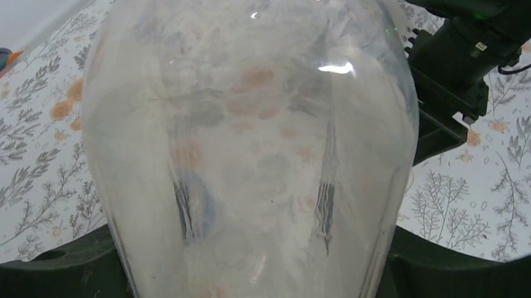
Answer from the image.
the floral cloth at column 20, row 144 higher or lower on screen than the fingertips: Higher.
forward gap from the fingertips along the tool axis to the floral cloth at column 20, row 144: 0.22 m.
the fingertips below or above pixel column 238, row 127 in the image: Below.
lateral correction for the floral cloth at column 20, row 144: Left.
